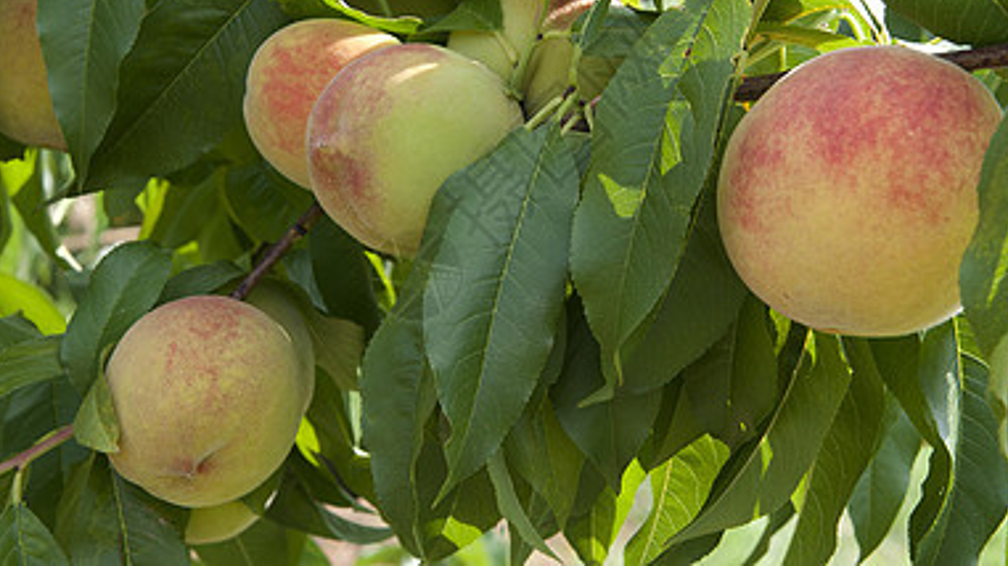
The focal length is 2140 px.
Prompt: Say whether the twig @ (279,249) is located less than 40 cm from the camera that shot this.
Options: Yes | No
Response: No

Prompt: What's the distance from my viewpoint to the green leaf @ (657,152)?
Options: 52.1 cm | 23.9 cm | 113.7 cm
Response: 52.1 cm

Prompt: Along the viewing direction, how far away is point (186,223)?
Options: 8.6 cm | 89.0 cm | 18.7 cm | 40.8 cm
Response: 89.0 cm

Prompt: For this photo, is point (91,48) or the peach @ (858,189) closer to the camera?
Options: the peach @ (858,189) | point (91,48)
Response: the peach @ (858,189)

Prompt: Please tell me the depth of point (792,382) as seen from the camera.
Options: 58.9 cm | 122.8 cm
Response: 58.9 cm

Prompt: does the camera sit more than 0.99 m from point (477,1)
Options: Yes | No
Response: No

